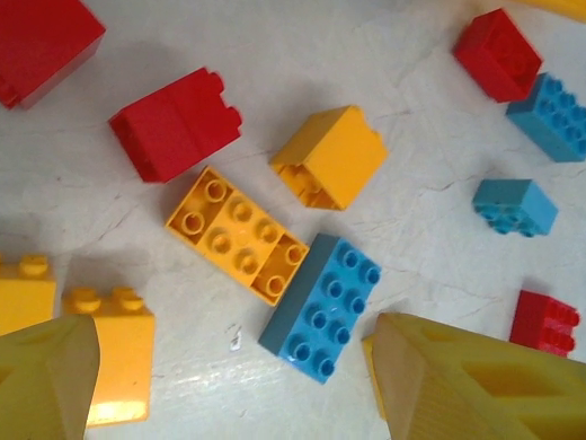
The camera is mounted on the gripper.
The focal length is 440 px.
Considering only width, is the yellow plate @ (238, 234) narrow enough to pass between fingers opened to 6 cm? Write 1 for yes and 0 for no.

1

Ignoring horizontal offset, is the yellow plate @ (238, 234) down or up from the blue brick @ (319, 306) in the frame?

Up

